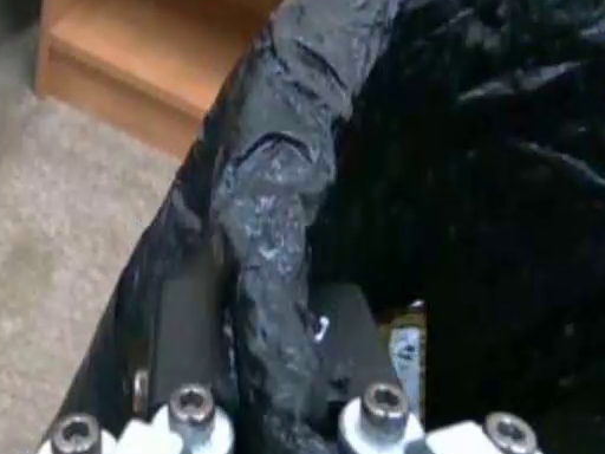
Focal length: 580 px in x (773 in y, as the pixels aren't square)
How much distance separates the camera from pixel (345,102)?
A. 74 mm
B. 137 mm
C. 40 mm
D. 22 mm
B

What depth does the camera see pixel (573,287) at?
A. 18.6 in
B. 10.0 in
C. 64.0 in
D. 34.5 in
B

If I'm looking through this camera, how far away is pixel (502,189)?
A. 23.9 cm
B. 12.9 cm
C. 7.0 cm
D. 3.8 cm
A

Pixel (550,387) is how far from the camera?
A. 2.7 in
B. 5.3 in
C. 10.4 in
C

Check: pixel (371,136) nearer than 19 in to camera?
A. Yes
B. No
A

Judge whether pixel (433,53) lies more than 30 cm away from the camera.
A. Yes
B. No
B

